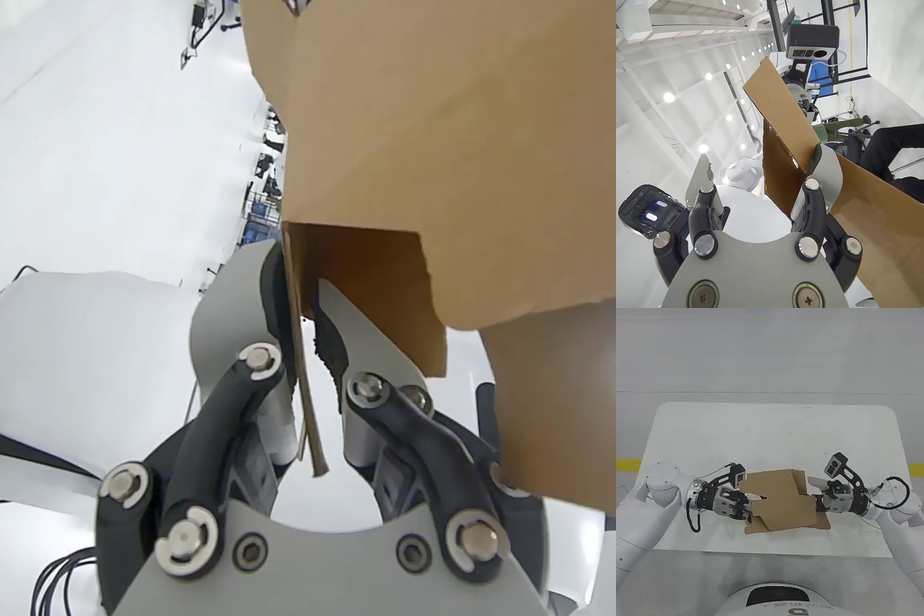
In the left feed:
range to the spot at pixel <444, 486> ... 7 cm
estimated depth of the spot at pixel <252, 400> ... 8 cm
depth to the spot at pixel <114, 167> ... 205 cm
